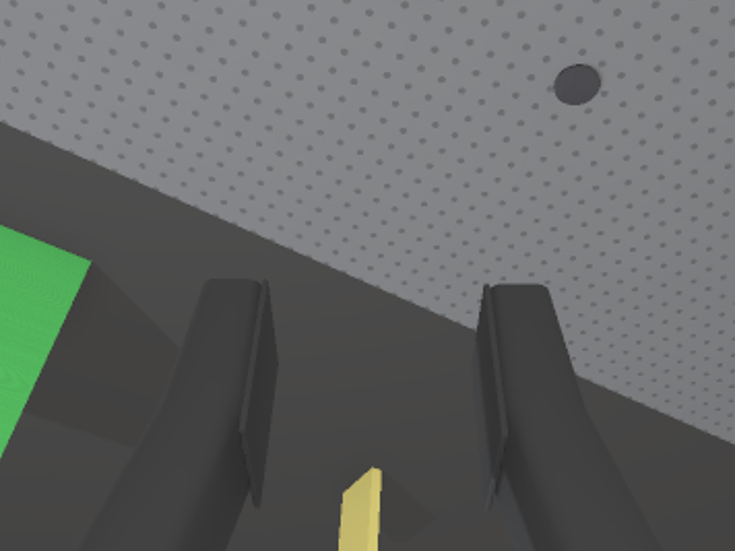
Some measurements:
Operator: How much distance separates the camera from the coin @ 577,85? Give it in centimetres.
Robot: 34.4 centimetres
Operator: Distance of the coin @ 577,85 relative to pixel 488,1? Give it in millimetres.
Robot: 59 millimetres
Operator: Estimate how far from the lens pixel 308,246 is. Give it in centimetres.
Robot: 42.9 centimetres
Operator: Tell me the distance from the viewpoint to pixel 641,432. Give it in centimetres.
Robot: 212.1 centimetres
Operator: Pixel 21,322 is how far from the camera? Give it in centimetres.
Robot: 158.7 centimetres
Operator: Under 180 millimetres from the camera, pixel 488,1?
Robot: No
